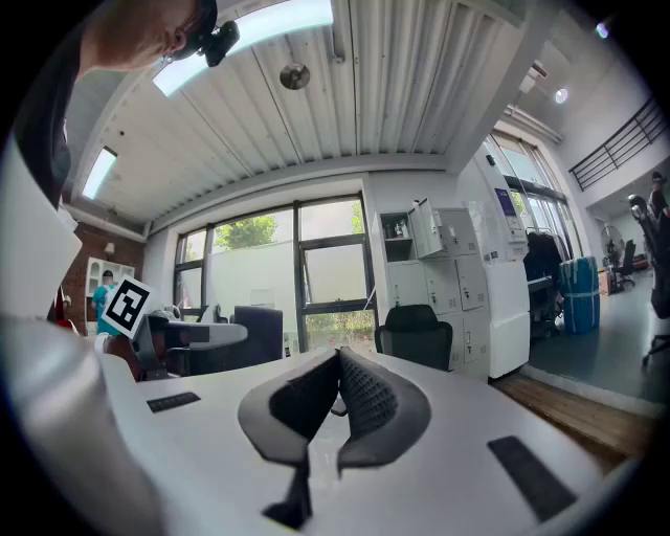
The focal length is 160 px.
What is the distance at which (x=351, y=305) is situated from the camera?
6.185 ft

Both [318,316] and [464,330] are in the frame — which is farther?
[318,316]

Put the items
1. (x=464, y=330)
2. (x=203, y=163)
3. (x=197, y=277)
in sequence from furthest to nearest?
(x=197, y=277) > (x=203, y=163) > (x=464, y=330)

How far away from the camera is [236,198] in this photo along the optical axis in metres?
2.04

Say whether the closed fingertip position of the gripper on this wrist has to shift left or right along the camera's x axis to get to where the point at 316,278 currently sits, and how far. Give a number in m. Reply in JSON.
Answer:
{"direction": "left", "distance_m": 0.257}

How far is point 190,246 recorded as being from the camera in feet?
7.95

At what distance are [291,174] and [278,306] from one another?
5.775ft

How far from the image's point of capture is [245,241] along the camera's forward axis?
2265 millimetres

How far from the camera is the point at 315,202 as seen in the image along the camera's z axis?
2.23m

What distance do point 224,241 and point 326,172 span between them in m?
1.97

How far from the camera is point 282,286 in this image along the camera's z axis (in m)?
2.05

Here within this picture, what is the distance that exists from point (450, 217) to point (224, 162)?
272.0 cm

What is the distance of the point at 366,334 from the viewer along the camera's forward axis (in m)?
1.89

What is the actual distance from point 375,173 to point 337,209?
2.388 feet

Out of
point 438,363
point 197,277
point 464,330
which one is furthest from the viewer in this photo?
point 197,277

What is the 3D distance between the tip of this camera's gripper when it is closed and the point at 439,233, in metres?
1.18

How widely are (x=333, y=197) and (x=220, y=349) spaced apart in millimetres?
2357

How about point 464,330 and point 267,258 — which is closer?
point 464,330

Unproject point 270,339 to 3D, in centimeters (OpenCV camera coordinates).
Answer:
(-9.3, 9.7, 20.4)

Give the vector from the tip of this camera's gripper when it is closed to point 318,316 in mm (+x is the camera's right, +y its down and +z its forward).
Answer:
(-220, 531, 1861)

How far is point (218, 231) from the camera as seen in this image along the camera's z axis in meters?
2.38

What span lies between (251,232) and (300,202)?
35.53 inches

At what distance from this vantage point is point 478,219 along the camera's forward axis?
122.8 cm

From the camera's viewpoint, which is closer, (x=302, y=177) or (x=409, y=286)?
(x=409, y=286)

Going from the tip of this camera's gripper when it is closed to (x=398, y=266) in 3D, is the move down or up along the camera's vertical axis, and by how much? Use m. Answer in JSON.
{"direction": "up", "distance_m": 0.088}

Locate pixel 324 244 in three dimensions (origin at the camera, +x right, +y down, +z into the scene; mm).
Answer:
(-167, -350, 2072)

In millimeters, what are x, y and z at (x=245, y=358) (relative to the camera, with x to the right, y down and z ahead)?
(-118, 114, 174)
